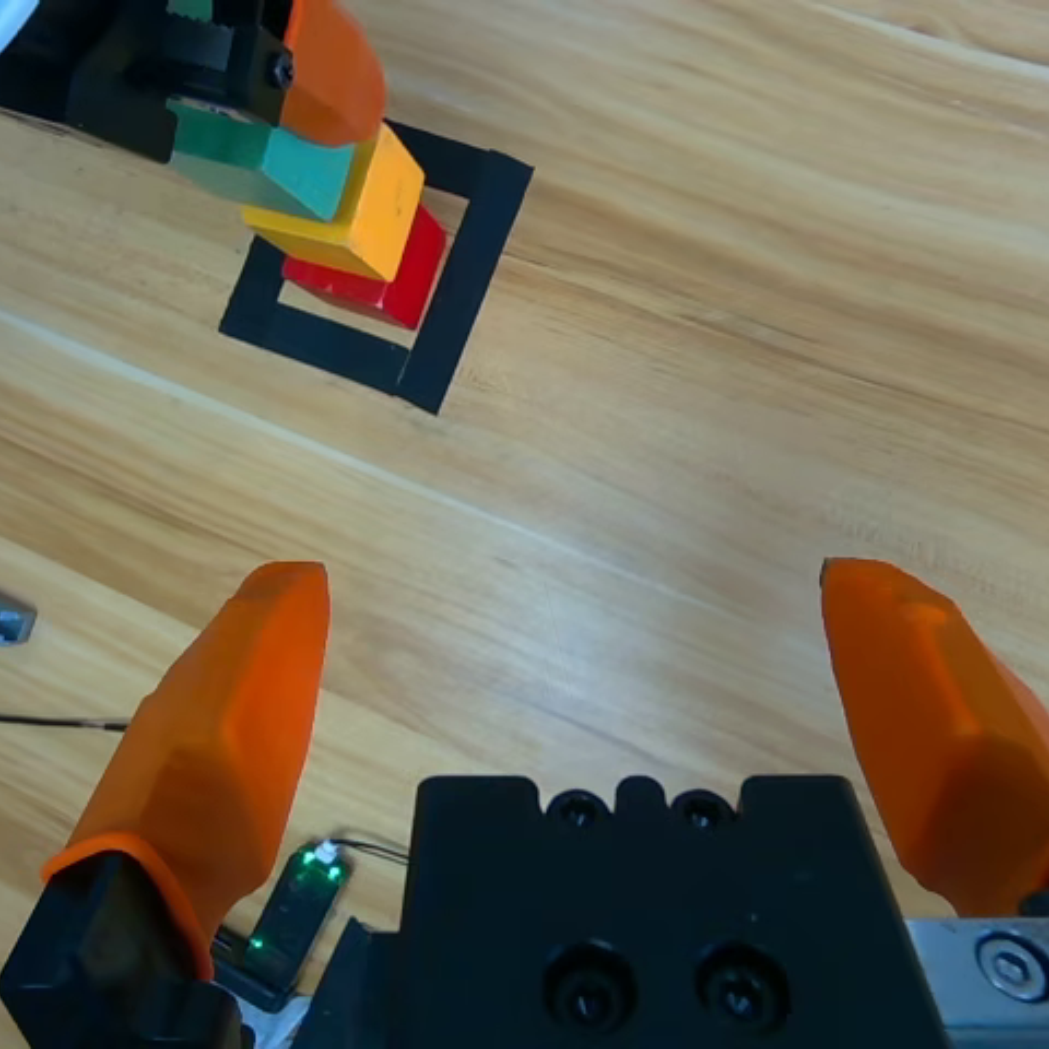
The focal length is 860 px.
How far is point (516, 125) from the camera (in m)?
0.33
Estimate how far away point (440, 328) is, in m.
0.34
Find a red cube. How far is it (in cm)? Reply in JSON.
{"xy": [398, 300], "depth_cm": 31.5}
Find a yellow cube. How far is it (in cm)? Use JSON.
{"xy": [363, 239], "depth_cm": 26.4}
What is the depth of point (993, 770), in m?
0.10
